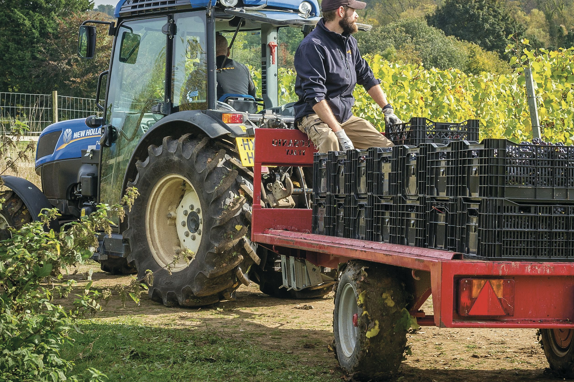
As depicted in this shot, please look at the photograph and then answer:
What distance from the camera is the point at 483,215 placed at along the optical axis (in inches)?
143

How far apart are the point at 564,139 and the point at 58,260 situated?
385 inches

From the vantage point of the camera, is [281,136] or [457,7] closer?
[281,136]

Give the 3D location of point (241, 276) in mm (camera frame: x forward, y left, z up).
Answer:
(6889, 383, -733)

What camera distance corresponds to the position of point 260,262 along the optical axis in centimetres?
703

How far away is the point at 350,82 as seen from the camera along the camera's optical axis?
19.5 feet

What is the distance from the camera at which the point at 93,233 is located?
11.8ft

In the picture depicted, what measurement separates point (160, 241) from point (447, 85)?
925cm

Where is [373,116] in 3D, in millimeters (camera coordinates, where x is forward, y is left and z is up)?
(13559, -1490, 1293)

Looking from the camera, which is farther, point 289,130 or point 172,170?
point 172,170

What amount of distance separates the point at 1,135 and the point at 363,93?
34.4ft

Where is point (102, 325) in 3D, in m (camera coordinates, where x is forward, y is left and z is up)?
(6.37, 1.43, -1.04)

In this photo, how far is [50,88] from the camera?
47670mm

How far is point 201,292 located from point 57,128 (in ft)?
12.3

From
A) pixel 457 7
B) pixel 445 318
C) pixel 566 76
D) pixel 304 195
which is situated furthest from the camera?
pixel 457 7

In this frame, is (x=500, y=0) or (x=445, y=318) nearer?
(x=445, y=318)

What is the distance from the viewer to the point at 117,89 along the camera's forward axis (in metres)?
8.22

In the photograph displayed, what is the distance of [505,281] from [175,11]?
15.9 feet

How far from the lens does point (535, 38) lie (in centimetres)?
6025

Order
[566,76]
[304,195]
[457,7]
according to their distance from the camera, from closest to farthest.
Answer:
[304,195]
[566,76]
[457,7]

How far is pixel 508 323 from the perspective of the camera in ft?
12.2

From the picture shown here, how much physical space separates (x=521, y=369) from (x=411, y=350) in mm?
892

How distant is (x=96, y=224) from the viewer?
3.71m
